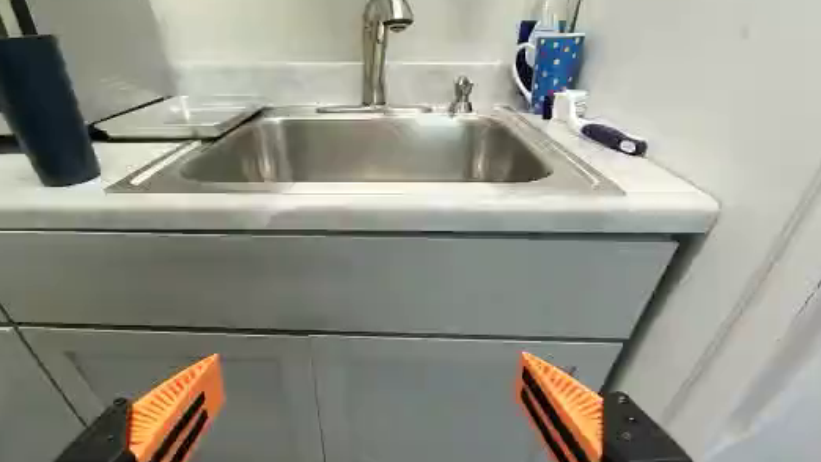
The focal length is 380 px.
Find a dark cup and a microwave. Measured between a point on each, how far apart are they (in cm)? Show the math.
Dark cup: pixel (33, 109), depth: about 40.2 cm
Microwave: pixel (85, 16), depth: about 59.2 cm
Offset across the image: about 25.7 cm
Depth offset = 59.2 - 40.2 = 19.0 cm
Straight-line distance = sqrt(offset across the image^2 + depth offset^2) = sqrt(25.7^2 + 19.0^2) = 32.0 cm
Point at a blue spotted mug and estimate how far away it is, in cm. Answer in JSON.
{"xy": [560, 63], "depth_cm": 67.7}
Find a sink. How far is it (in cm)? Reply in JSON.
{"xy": [360, 151], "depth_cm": 78.6}
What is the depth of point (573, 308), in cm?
45.9
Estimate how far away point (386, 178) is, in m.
0.804
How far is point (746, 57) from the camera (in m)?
0.356
